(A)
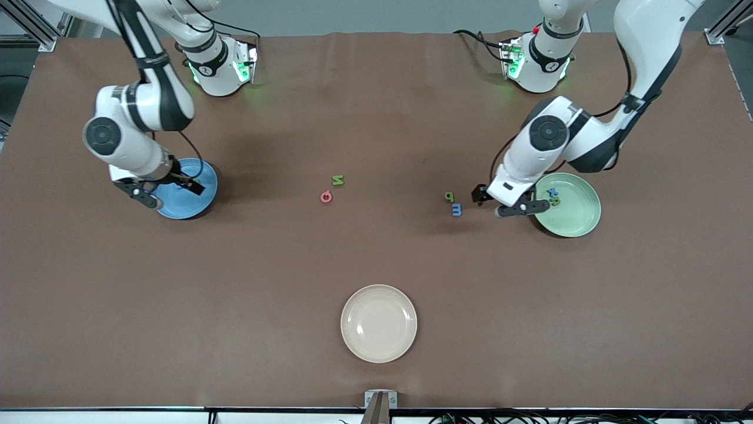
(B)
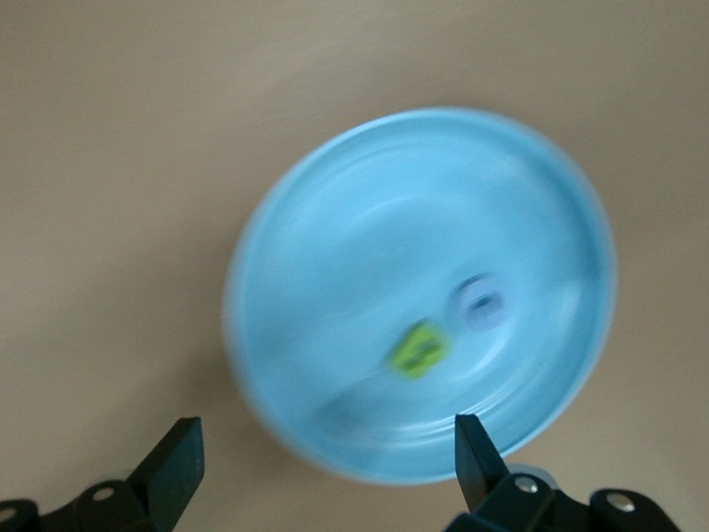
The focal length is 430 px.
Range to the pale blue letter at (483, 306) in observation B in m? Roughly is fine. About 0.24 m.
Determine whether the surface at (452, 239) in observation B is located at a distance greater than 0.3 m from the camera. Nope.
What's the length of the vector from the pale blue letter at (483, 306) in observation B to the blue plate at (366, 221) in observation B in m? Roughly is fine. About 0.08 m.
